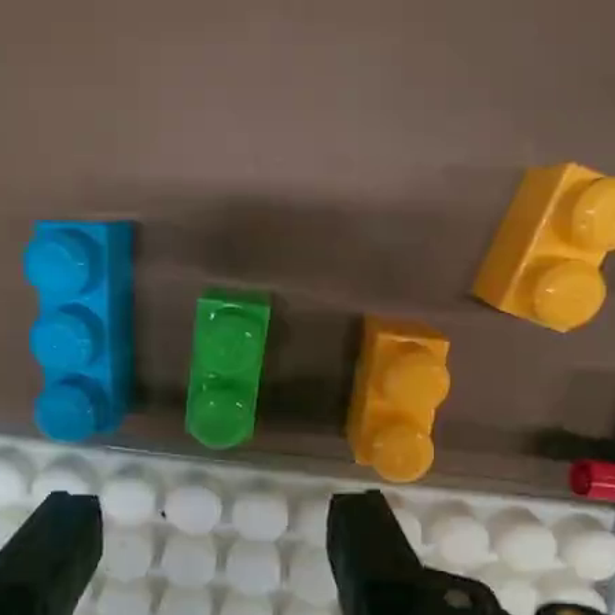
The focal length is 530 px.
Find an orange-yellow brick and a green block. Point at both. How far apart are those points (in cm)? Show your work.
Orange-yellow brick: at (402, 376), depth ≈ 21.2 cm
Green block: at (231, 323), depth ≈ 21.1 cm
Gap across the image ≈ 7.2 cm
Depth gap = 21.2 - 21.1 = 0.1 cm
Total distance = sqrt(gap across the image^2 + depth gap^2) = sqrt(7.2^2 + 0.1^2) = 7.2 cm
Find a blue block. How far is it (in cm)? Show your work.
Pixel: (76, 261)
Edges: (78, 223), (78, 439)
Size in pixels = 439 - 223 = 216 px
Actual size ≈ 9.0 cm
Distance from the camera = focal length * actual size / size in pixels = 530 * 9.0 / 216 = 22.1 cm
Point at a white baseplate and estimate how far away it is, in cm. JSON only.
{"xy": [213, 569], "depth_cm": 25.7}
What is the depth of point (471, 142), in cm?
23.7
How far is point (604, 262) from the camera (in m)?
0.25
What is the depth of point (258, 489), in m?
0.25
